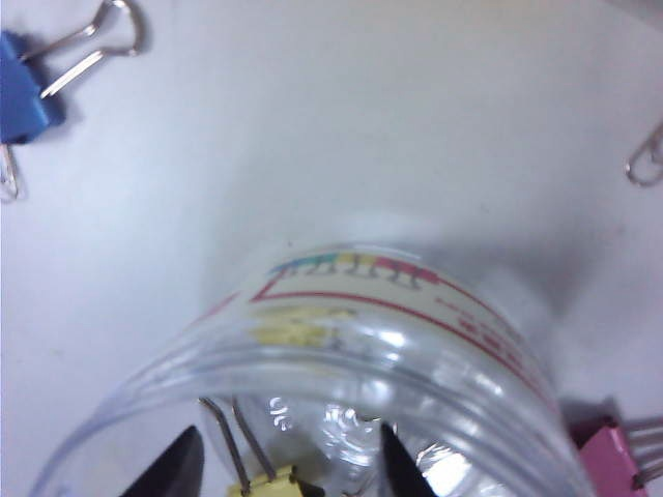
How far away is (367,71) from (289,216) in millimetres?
41

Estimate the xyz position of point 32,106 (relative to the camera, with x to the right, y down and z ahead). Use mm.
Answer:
(-80, -37, 124)

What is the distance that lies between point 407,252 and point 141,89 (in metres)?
0.081

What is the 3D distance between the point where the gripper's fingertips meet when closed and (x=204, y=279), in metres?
0.056

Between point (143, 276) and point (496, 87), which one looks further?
point (143, 276)

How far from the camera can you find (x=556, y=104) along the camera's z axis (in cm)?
10.6

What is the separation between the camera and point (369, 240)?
0.401 feet

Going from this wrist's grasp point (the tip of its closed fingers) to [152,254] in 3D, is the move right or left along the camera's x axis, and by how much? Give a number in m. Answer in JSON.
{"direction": "left", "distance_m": 0.044}

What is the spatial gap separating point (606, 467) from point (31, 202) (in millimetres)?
174

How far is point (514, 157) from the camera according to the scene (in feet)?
0.362

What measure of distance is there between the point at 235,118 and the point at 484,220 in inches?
2.66

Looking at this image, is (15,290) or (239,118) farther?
(15,290)

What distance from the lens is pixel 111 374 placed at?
0.149m

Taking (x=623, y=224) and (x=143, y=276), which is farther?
(x=143, y=276)

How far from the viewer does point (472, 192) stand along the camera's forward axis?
114mm

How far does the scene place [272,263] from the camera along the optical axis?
129 millimetres

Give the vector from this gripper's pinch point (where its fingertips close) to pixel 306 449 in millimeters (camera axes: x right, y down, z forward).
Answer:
(0, 22, 42)

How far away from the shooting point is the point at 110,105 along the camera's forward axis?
0.414 feet

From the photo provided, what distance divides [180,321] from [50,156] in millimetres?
59

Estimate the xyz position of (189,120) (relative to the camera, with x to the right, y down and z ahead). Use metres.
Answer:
(-0.039, -0.033, 0.123)

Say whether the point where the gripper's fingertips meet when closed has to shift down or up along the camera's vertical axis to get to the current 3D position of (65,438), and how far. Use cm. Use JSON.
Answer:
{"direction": "down", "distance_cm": 2.7}

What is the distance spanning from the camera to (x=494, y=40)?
0.345ft

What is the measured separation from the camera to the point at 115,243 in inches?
5.39

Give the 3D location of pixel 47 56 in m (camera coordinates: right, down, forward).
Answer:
(-0.077, -0.050, 0.125)

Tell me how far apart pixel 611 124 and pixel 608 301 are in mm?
42
